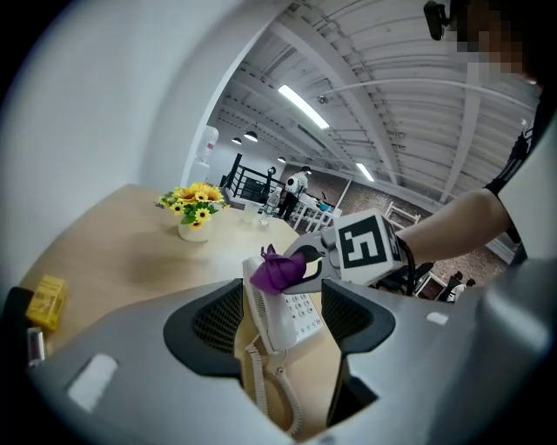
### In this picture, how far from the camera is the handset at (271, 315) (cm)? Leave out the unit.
20.3

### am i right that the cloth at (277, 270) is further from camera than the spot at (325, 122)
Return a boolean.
false

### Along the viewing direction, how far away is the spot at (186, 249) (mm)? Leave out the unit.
324

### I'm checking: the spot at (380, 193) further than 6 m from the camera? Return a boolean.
false

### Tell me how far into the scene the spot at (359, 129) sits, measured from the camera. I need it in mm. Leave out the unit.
2430

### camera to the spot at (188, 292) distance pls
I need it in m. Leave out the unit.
0.058

